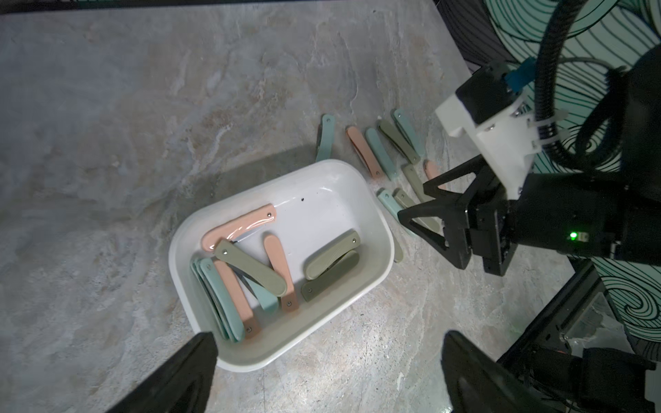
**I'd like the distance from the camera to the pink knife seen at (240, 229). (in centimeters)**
30.0 cm or so.

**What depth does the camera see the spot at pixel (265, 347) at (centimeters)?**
It's roughly 25.5 cm from the lens.

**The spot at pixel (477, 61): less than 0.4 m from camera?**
no

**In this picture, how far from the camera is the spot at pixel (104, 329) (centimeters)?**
The spot at pixel (104, 329) sits about 24.6 cm away.

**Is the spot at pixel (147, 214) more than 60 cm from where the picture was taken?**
no

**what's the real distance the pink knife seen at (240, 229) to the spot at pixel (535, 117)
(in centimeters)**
Roughly 30.5 cm in a straight line.

